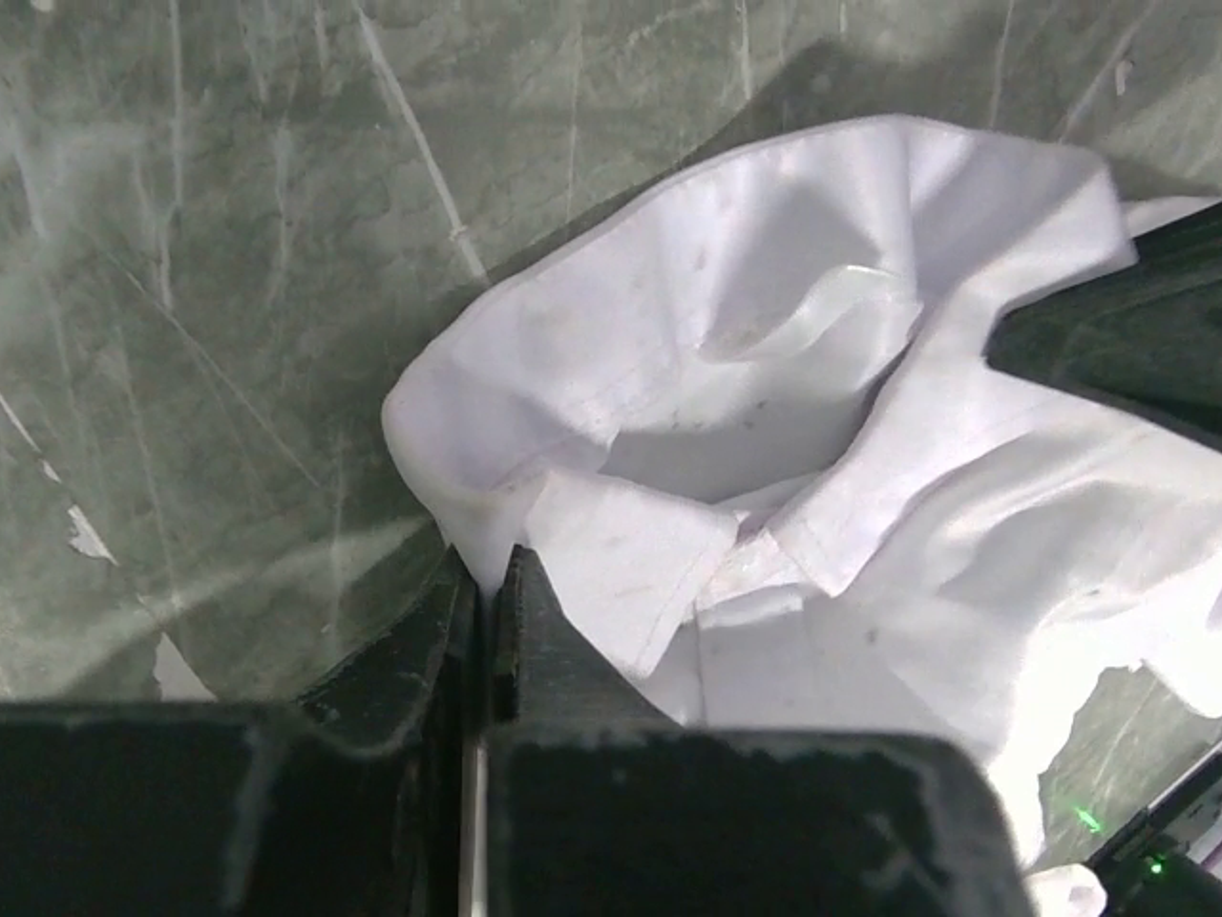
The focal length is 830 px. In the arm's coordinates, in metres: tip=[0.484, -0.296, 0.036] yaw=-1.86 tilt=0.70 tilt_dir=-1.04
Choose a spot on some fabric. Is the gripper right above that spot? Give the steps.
Fabric: at (705, 411)
Spot straight below the gripper: (458, 522)
Offset right in the image ≈ 0.052 m
Offset up in the image ≈ 0.017 m
Image right, in the arm's axes = (cos(yaw), sin(yaw)) = (cos(-1.86), sin(-1.86)) = (-0.285, -0.958)
Image up, in the arm's axes = (-sin(yaw), cos(yaw)) = (0.958, -0.285)
Move = offset right · image right + offset up · image up = 0.052 · (-0.285, -0.958) + 0.017 · (0.958, -0.285) = (0.001, -0.055) m
Goal = tip + move = (0.484, -0.296) + (0.001, -0.055) = (0.485, -0.351) m
Length of the move = √(0.001² + (-0.055)²) = 0.055 m
Lined up (within 0.02 m)? 0.055 ≥ 0.02, so no
